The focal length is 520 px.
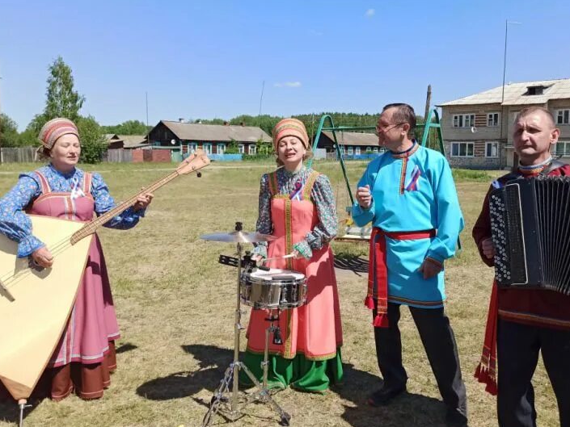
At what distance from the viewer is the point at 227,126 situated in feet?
242

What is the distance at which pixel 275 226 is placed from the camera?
412cm

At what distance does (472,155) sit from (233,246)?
37.0 metres

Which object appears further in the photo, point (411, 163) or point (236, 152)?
point (236, 152)

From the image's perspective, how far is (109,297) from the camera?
4.48 metres

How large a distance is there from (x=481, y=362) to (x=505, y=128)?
41510 millimetres

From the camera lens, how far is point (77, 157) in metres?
4.08

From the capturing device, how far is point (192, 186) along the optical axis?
24568 millimetres

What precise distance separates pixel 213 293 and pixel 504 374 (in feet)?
16.3

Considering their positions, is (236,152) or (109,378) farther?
(236,152)

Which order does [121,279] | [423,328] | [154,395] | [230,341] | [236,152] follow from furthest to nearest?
[236,152] > [121,279] > [230,341] > [154,395] > [423,328]

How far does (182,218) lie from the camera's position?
13.9 meters

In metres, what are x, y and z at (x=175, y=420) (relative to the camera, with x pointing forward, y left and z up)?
(3.86, 0.80, -1.52)

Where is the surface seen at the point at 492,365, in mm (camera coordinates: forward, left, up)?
(3024, -1218, -888)

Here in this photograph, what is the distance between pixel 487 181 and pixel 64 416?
27979 millimetres

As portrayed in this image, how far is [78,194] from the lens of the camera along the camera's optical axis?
4118 millimetres

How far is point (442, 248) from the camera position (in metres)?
3.38

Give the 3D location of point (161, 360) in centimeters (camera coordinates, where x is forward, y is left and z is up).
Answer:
(501, 118, -140)

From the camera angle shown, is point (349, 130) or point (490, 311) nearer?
point (490, 311)

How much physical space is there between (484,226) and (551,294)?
20.4 inches

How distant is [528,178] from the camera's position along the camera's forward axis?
258 cm

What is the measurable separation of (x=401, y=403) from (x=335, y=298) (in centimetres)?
95

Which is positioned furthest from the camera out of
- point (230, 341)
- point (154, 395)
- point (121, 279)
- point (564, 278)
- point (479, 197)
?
point (479, 197)
